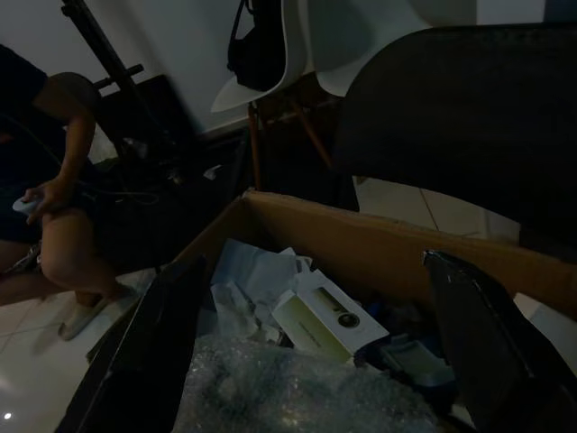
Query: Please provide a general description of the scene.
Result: An open cardboard box holding bubble wrap, crumpled papers and a small printed carton stands in an indoor space with a tiled floor. Two dark gripper jaws extend over the box from the lower part of the view. Chairs stand behind the box, and a seated person is partly visible to the left.
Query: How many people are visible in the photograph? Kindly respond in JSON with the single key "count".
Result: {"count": 1}
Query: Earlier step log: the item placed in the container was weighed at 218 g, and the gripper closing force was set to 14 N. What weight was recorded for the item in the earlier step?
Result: The recorded weight of the item was 218 g.
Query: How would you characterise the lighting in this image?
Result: The image is dimly lit, with much of the scene in deep shadow.
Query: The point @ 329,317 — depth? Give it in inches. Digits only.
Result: 17.3
